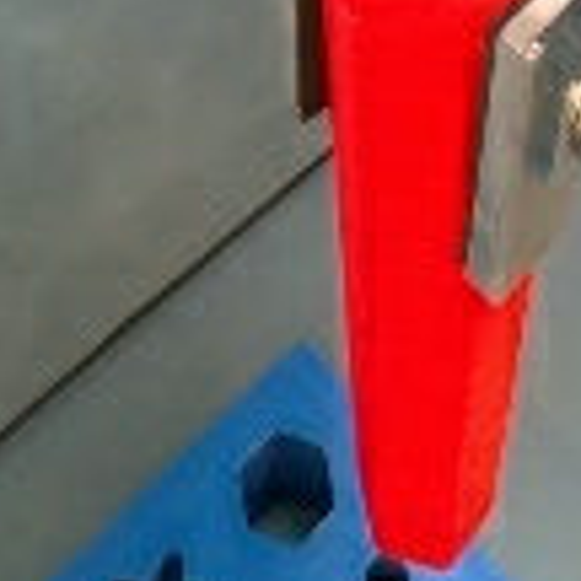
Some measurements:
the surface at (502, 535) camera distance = 41 cm
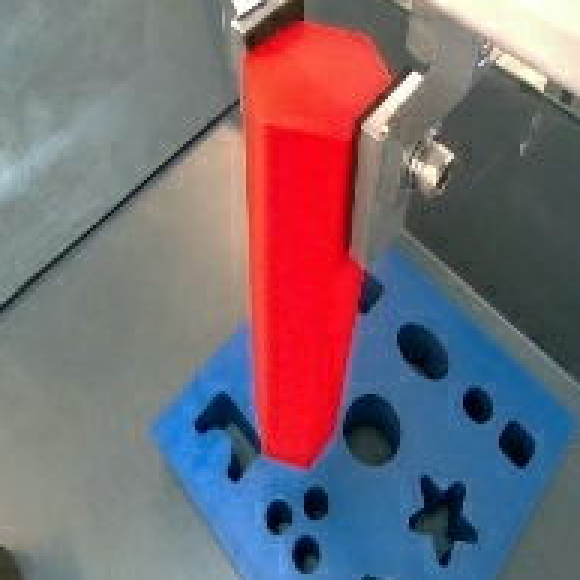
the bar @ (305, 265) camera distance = 13 cm
